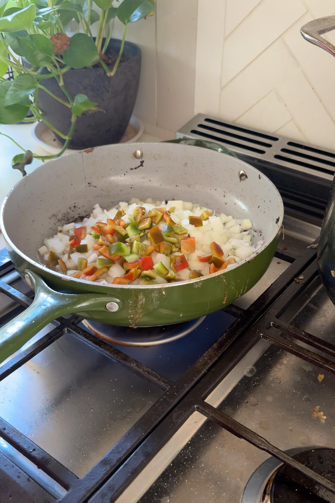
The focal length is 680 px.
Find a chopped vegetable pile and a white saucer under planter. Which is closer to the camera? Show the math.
Chopped vegetable pile: pixel (148, 243), depth: about 68.5 cm
White saucer under planter: pixel (57, 146), depth: about 87.5 cm
Comparison: 68.5 < 87.5
Closer to the camera: chopped vegetable pile
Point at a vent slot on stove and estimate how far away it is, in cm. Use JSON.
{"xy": [227, 142], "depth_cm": 81.2}
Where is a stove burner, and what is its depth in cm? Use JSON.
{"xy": [141, 332], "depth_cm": 65.3}
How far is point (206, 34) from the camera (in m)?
0.806
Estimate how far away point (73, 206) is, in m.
0.747
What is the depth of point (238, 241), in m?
0.694
